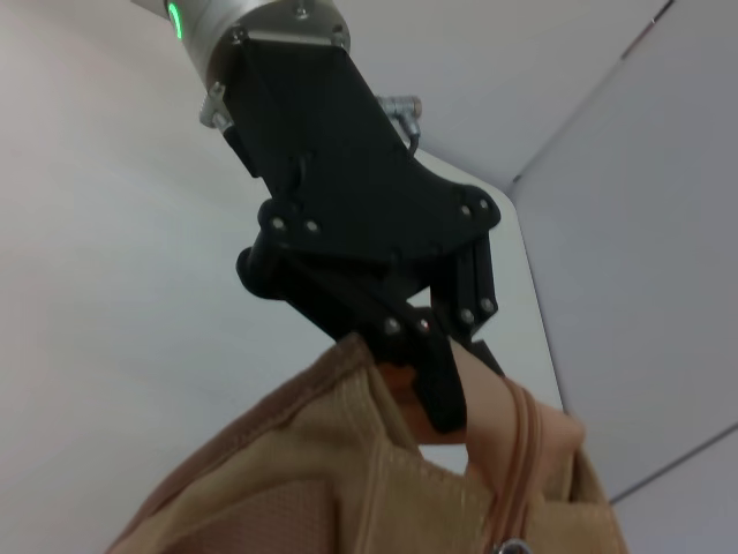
(1) Answer this for the image: the spot at pixel 180,234 closer to the camera than the spot at pixel 323,276?
[A] Yes
[B] No
Solution: B
(2) Of the spot at pixel 136,362 and the spot at pixel 607,104, is the latter farther from the camera?
[A] No
[B] Yes
Solution: B
(3) how far away is the spot at pixel 405,191 from the camera in this shot
[A] 3 cm
[B] 20 cm
[C] 5 cm
[D] 10 cm
Solution: B
(4) From this vantage point, how far off is the spot at pixel 590,20?
[A] 129 cm
[B] 67 cm
Solution: B
(5) Where along the depth axis is the spot at pixel 9,412, counting from the camera?
[A] 36 cm
[B] 74 cm
Solution: A
